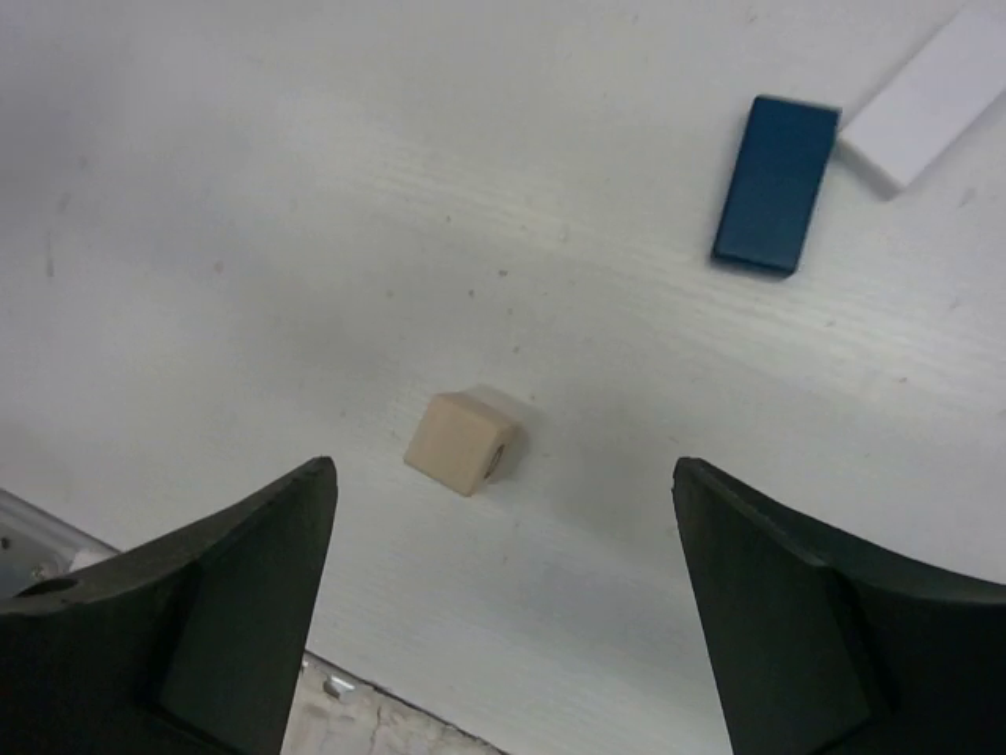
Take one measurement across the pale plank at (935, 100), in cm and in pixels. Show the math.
Real size ≈ 3.0 cm
Edges: (902, 66), (964, 129)
Size in the image = √((964 − 902)² + (129 − 66)²) = 88 px
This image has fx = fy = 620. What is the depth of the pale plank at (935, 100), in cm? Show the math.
Depth = focal length × real size ÷ size in the image = 620 × 3.0 ÷ 88 = 21.1 cm
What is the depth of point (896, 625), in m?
0.058
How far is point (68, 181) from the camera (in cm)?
28.5
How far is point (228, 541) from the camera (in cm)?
9.2
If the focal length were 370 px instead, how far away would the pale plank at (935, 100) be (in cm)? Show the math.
Depth = focal length × real size ÷ size in the image = 370 × 3.0 ÷ 88 = 12.6 cm
